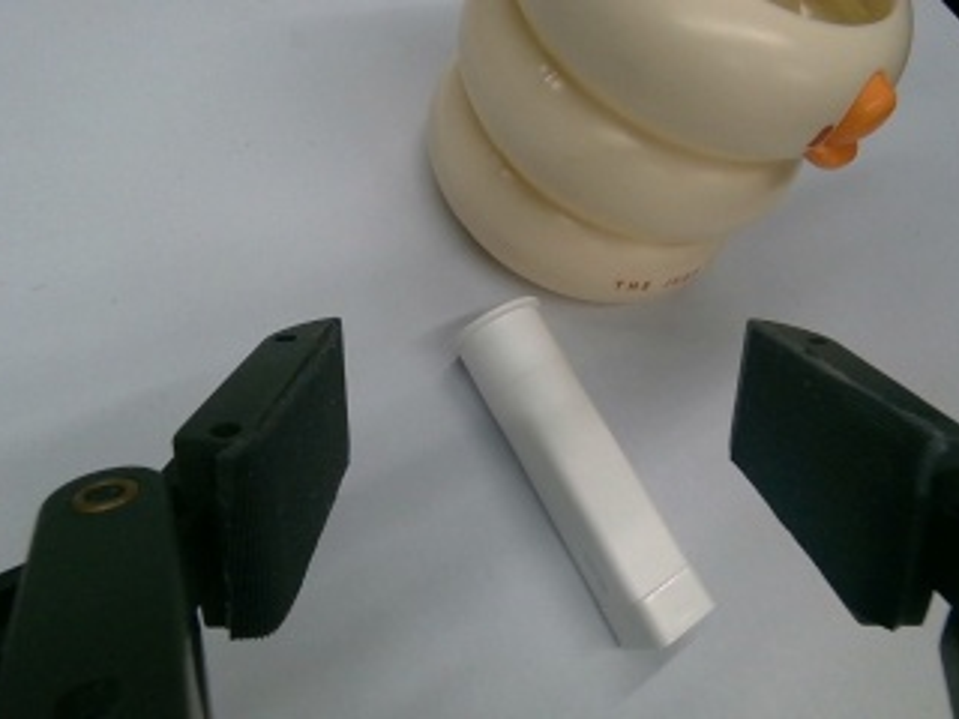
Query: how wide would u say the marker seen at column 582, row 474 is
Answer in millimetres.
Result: 23 millimetres
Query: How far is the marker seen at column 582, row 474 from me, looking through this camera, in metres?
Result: 0.153 metres
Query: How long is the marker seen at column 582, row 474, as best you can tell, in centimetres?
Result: 8.7 centimetres
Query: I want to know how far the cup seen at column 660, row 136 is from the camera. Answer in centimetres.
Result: 14.2 centimetres
